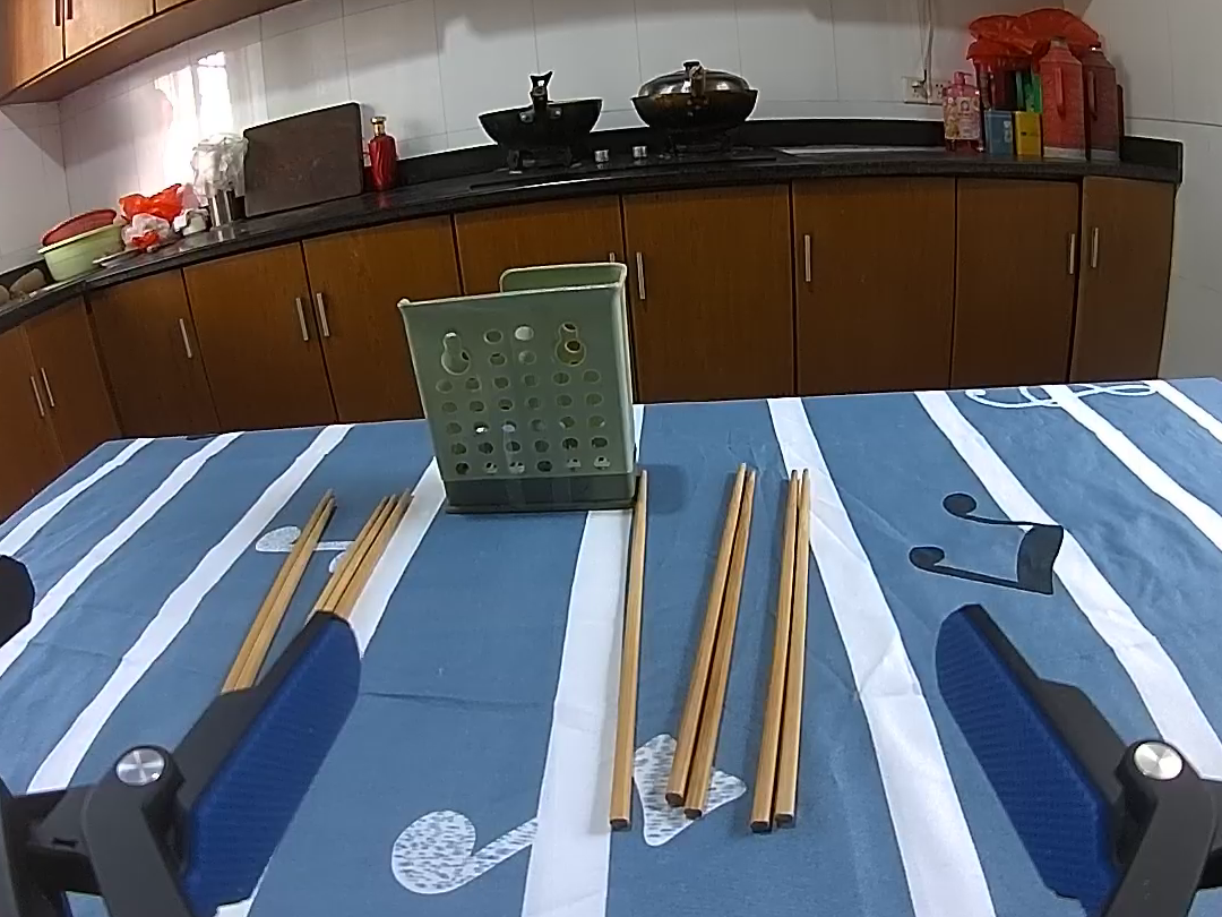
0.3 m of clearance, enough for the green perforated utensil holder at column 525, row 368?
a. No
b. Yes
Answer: b
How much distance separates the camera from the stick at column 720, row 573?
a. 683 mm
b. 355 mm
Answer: b
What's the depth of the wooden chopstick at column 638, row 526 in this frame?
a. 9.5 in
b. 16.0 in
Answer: b
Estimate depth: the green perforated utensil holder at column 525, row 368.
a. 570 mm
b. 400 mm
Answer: b
